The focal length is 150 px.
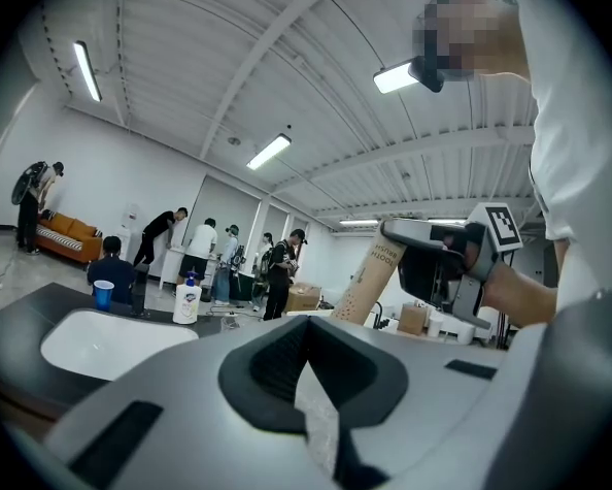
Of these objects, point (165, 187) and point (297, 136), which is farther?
point (165, 187)

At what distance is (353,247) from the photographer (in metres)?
5.067

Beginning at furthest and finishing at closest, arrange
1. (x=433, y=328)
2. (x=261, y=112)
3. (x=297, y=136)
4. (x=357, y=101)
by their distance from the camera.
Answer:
(x=433, y=328) → (x=297, y=136) → (x=261, y=112) → (x=357, y=101)

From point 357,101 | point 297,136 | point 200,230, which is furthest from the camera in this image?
point 200,230

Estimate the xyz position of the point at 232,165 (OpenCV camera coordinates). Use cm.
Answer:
(-171.9, -184.7, 318.7)

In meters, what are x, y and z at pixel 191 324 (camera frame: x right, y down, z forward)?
(-0.433, 0.303, 0.474)

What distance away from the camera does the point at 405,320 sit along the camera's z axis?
316.3cm

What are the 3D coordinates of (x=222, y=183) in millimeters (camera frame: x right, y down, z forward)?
(-2035, -1493, 3347)

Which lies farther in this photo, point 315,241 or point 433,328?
point 315,241

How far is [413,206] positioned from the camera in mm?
2960

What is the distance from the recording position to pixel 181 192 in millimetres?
2684

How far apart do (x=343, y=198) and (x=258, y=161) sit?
2.250 m

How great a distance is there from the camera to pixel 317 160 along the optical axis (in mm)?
2568

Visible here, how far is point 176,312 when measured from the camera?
441 mm

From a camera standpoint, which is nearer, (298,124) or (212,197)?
(298,124)

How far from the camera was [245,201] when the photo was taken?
12.543 feet

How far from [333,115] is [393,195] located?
2.165 meters

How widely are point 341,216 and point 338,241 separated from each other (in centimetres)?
135.6

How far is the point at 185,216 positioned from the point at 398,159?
3.910 meters

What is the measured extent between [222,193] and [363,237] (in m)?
4.298

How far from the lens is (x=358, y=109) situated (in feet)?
4.662

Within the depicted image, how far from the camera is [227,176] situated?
11.087ft

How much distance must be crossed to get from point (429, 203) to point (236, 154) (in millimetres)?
4158
